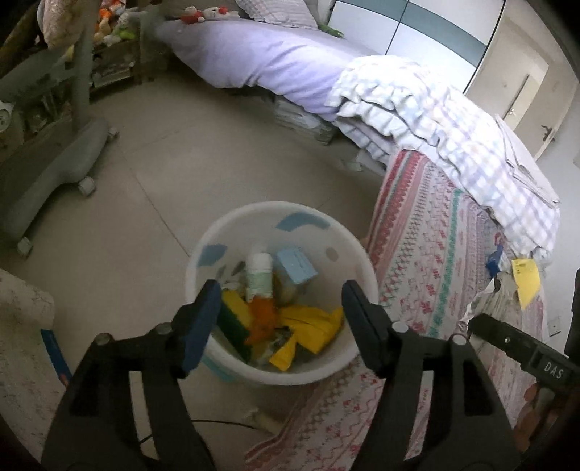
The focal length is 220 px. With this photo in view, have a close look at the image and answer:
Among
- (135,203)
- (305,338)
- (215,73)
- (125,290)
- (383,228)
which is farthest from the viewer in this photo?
(215,73)

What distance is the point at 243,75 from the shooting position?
0.659m

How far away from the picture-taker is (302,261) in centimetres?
27.6

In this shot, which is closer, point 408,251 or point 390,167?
point 408,251

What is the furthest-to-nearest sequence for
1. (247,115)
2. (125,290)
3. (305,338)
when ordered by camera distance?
(247,115) → (125,290) → (305,338)

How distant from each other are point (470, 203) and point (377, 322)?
18.13 inches

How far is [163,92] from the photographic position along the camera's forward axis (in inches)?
35.88

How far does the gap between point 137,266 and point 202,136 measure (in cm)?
53.2

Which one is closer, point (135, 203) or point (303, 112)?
point (135, 203)

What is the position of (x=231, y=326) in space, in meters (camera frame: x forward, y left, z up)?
(0.244, 0.059, -0.118)

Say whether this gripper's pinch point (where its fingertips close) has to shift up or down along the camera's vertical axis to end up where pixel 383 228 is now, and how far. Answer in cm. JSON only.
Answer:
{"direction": "up", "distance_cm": 3.4}

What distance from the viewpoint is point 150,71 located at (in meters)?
0.972

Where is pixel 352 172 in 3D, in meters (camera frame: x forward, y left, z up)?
(0.827, -0.280, 0.219)

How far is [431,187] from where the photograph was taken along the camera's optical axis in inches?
13.38

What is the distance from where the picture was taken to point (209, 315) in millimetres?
89

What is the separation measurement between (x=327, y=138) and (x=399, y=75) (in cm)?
52.5

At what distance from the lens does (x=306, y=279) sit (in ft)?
0.873

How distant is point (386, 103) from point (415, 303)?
1.222ft

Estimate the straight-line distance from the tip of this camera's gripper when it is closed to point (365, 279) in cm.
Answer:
12.2

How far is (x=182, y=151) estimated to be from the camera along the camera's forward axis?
26.98 inches

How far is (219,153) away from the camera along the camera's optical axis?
2.343 ft

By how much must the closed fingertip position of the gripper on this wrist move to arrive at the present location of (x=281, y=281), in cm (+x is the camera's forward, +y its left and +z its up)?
(15.5, 0.0, -3.5)

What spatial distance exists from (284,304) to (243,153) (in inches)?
23.00

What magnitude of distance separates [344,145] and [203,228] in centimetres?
70.8

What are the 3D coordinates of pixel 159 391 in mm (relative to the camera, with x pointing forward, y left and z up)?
(43, 34, -46)

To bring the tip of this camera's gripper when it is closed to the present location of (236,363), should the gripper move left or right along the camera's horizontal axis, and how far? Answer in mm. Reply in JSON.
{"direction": "left", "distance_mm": 34}

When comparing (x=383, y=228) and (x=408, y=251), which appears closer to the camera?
(x=408, y=251)
